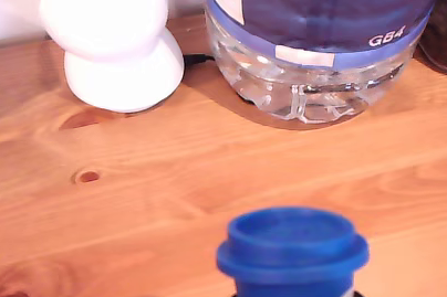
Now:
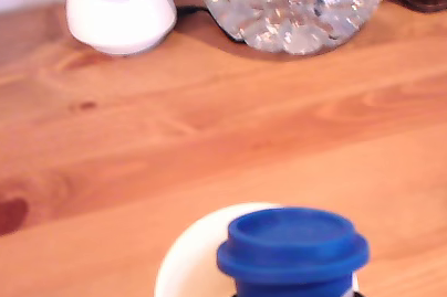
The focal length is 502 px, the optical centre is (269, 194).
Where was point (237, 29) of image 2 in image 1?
[250, 96]
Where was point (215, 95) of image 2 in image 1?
[224, 169]
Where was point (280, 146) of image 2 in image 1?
hidden
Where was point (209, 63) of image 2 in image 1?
[218, 127]
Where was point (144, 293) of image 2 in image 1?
out of view
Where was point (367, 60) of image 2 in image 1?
[384, 132]
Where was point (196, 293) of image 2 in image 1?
out of view
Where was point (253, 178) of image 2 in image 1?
hidden
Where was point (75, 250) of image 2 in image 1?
out of view
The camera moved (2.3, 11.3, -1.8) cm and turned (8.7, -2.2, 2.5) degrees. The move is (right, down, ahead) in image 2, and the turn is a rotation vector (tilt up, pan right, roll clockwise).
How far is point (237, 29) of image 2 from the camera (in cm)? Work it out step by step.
Match in image 1: (250, 96)
Lens distortion: small
Without the rotation = (250, 96) rotated by (-8.7, 2.2, -2.5) degrees = (267, 174)
Shift in y = 174 - 29 = 145 px
Pixels from centre = 174 - 194 = -20 px
Depth = (focal length * move down - pixels from centre * move ahead) / shift = (502 * 11.3 - (-20) * (-1.8)) / 145 = (5672.6 - 36) / 145 = 5636.6 / 145 = 38.9 cm
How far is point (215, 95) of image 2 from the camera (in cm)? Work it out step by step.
Match in image 1: (224, 169)
Lens distortion: small
Without the rotation = (224, 169) rotated by (-8.7, 2.2, -2.5) degrees = (244, 247)
Shift in y = 247 - 95 = 152 px
Pixels from centre = 247 - 194 = 53 px
Depth = (focal length * move down - pixels from centre * move ahead) / shift = (502 * 11.3 - 53 * (-1.8)) / 152 = (5672.6 - (-95.4)) / 152 = 5768 / 152 = 37.9 cm
